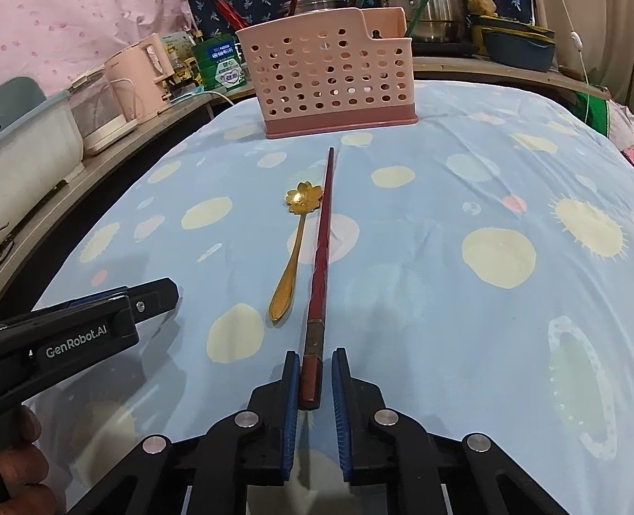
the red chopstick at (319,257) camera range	16.8 centimeters.
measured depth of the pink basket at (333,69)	28.2 centimeters.
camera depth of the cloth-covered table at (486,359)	10.7 centimeters.
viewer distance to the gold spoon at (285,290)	15.6 centimeters.
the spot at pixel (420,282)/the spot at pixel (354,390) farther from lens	The spot at pixel (420,282).
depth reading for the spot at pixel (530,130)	26.7 centimeters.
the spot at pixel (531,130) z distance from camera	26.6 centimeters.
